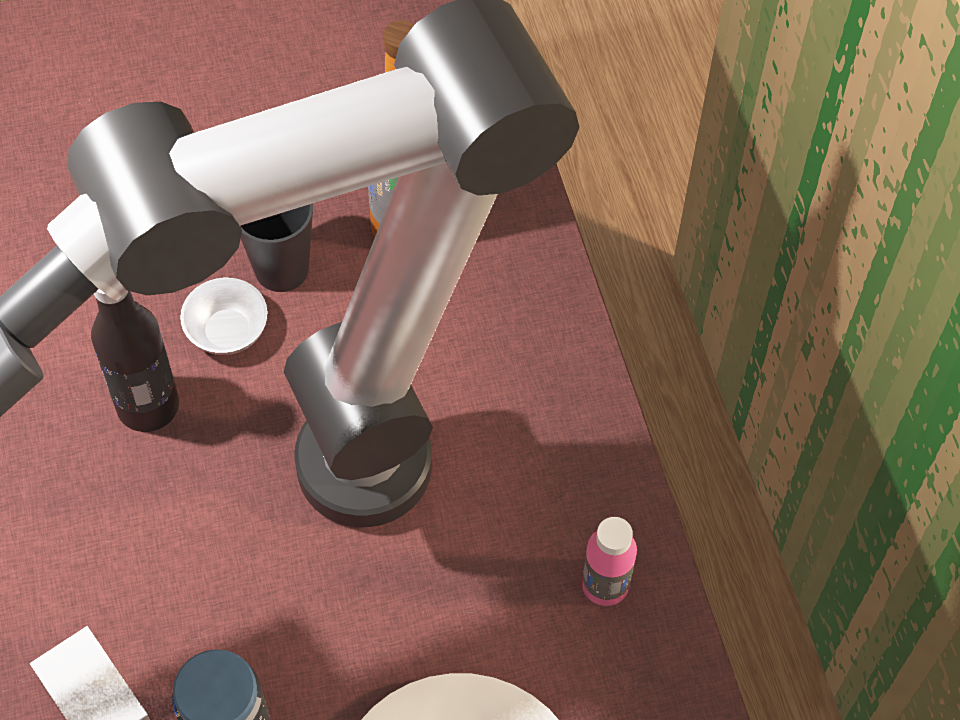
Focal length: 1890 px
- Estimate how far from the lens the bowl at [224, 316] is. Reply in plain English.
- Approximately 1.83 m.
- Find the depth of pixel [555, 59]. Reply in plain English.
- I'd estimate 3.12 m.
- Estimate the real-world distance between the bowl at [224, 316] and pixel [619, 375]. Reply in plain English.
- My estimate is 0.39 m.
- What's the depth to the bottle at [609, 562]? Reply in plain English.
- Somewhere near 1.62 m.
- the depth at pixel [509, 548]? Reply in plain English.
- Looks like 1.72 m.
